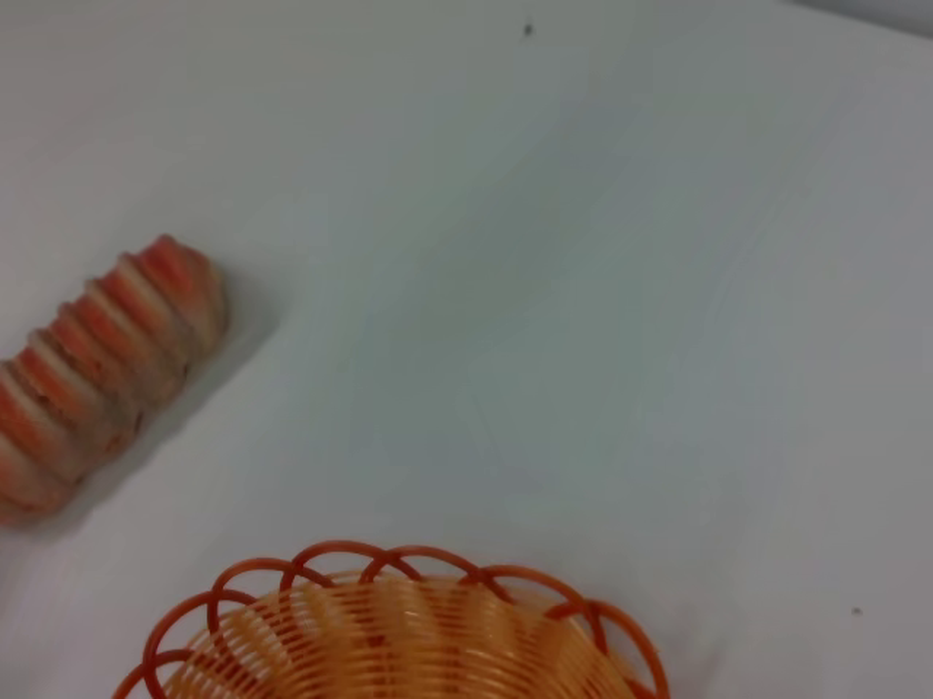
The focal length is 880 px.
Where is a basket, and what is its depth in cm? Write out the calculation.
Location: (389, 629)
Endpoints: (161, 620), (633, 620)
Size in the image = 633 - 161 = 472 px
True size ≈ 16.4 cm
Depth = focal length * true size / size in the image = 880 * 16.4 / 472 = 30.6 cm
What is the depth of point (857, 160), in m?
0.347
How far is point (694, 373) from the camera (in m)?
0.323
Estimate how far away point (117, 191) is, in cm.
45.9
